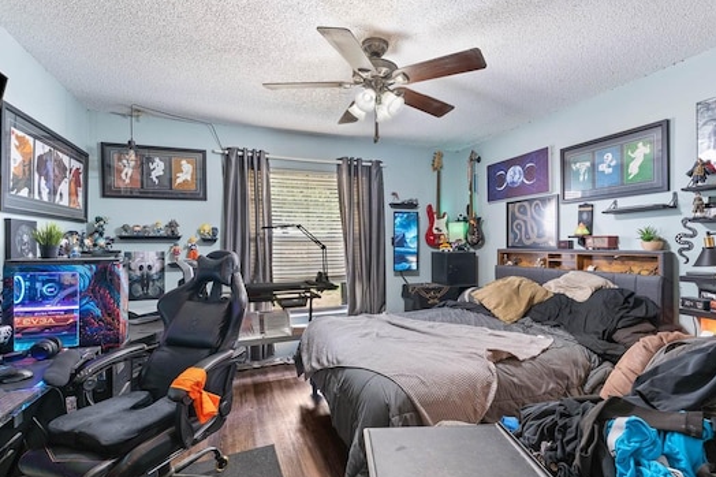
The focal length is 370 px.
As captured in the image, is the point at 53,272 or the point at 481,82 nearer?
the point at 53,272

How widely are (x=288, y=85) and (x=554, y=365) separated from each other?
2345mm

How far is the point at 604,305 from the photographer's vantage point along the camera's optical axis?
2.58m

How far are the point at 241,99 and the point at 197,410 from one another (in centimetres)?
255

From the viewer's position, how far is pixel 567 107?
3.37 metres

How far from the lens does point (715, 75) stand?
7.45 ft

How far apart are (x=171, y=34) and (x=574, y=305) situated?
133 inches

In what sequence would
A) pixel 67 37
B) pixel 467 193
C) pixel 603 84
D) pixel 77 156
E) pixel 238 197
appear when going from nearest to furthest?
pixel 67 37 < pixel 603 84 < pixel 77 156 < pixel 238 197 < pixel 467 193

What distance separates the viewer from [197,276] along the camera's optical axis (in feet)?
7.75

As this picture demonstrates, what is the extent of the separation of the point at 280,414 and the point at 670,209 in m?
3.29

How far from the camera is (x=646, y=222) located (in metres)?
2.73

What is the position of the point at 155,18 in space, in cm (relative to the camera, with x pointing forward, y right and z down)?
(216, -112, -123)

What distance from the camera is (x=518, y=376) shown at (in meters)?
2.05

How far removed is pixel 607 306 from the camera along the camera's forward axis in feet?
8.41

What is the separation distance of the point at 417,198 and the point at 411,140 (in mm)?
774

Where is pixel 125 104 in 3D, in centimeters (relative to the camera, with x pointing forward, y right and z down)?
(351, -209, -121)

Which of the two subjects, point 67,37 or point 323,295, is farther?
point 323,295

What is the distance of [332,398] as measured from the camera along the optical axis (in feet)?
7.16

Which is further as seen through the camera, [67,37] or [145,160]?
[145,160]

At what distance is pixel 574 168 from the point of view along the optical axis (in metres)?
3.31

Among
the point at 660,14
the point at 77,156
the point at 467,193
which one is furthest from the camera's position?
the point at 467,193

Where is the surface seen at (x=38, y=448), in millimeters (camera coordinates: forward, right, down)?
(1615, -1300, 863)

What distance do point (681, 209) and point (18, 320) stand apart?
13.8 feet
